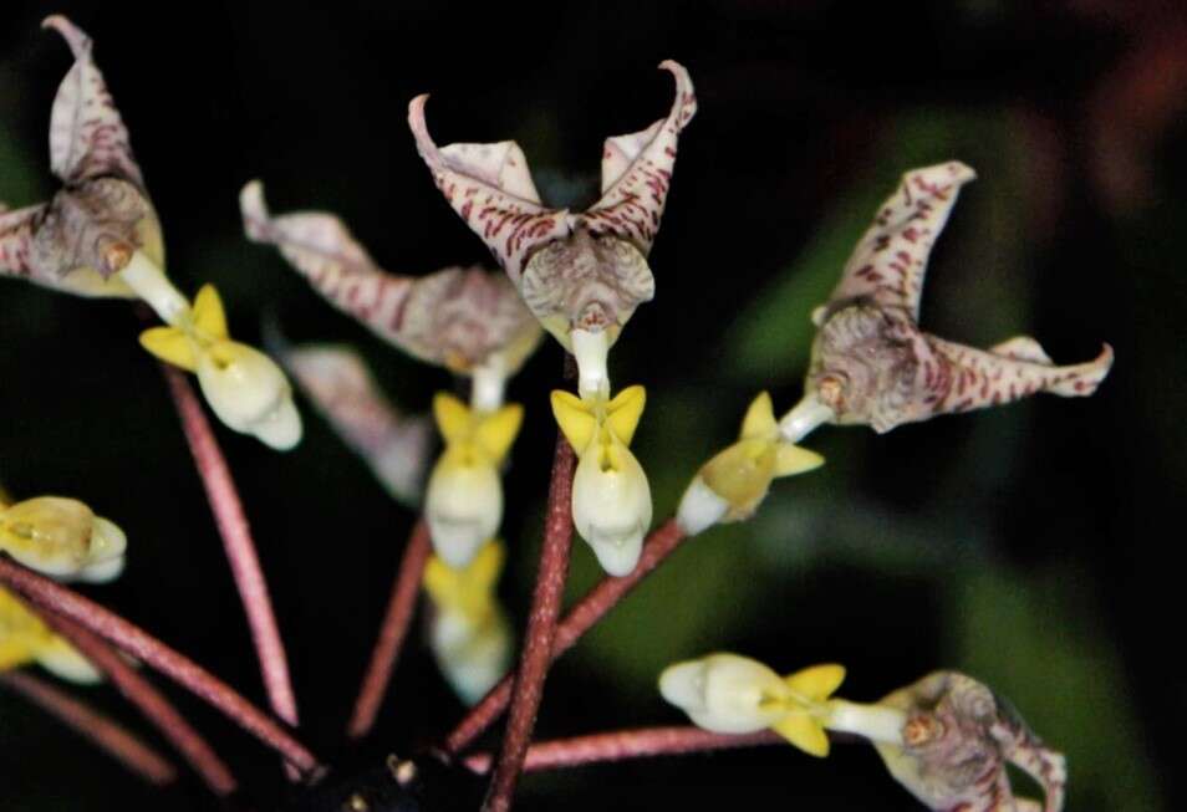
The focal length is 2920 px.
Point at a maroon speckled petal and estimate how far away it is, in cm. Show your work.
Position in the image: (396, 300)
Edges: (244, 218), (528, 352)
Apparent span = √((528 - 244)² + (352 - 218)²) = 314 px
Physical span ≈ 1.3 cm
Depth = focal length · physical span / apparent span = 2920 · 1.3 / 314 = 12.1 cm
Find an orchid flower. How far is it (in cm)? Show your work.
Position in the image: (565, 241)
Edges: (426, 95), (650, 299)
Apparent span = √((650 - 426)² + (299 - 95)²) = 303 px
Physical span ≈ 1.1 cm
Depth = focal length · physical span / apparent span = 2920 · 1.1 / 303 = 10.6 cm
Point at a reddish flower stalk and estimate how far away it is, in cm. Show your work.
Position in the image: (235, 544)
Edges: (178, 369), (295, 725)
Apparent span = √((295 - 178)² + (725 - 369)²) = 375 px
Physical span ≈ 1.5 cm
Depth = focal length · physical span / apparent span = 2920 · 1.5 / 375 = 11.7 cm
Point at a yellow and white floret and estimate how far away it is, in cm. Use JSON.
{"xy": [774, 703], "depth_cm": 11.4}
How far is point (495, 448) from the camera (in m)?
0.12
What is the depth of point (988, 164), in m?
0.14
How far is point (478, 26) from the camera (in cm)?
13.6
